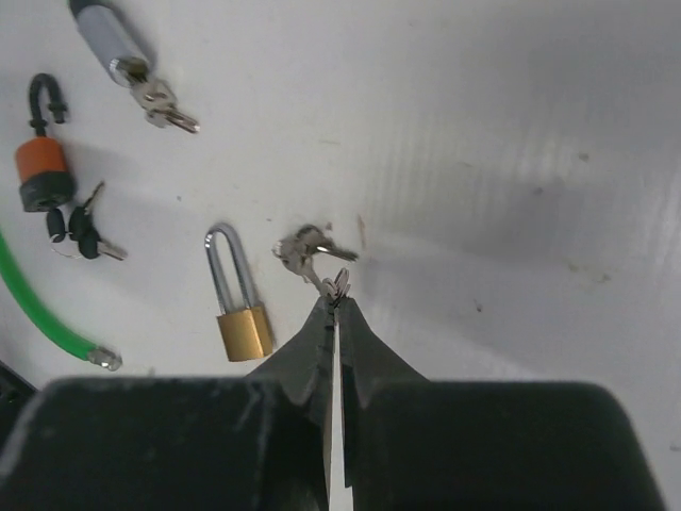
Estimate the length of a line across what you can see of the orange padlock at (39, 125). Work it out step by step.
Actual size ≈ 9.1 cm
Opposite edges: (34, 76), (49, 210)
Size in the image = √((49 - 34)² + (210 - 76)²) = 135 px
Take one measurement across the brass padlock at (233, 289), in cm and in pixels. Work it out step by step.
Actual size ≈ 7.2 cm
Opposite edges: (215, 226), (253, 358)
Size in the image = √((253 - 215)² + (358 - 226)²) = 137 px
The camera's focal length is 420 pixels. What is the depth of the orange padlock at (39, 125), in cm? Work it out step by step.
Depth = focal length × actual size / size in the image = 420 × 9.1 / 135 = 28.3 cm
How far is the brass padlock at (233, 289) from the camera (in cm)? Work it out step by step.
Depth = focal length × actual size / size in the image = 420 × 7.2 / 137 = 22.1 cm
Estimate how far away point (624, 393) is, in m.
0.137
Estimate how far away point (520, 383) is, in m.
0.035
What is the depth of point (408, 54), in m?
0.152
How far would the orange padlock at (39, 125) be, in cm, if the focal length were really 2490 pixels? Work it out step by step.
Depth = focal length × actual size / size in the image = 2490 × 9.1 / 135 = 167.8 cm
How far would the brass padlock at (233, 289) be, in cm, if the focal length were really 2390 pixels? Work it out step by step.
Depth = focal length × actual size / size in the image = 2390 × 7.2 / 137 = 125.6 cm
